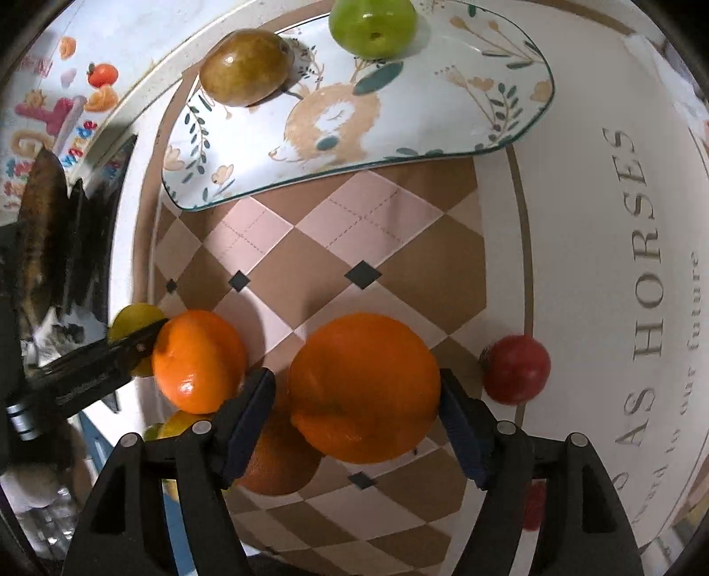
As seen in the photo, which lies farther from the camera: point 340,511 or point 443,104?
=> point 340,511
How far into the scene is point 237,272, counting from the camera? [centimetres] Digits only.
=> 16.7
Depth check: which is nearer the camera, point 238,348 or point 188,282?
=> point 238,348
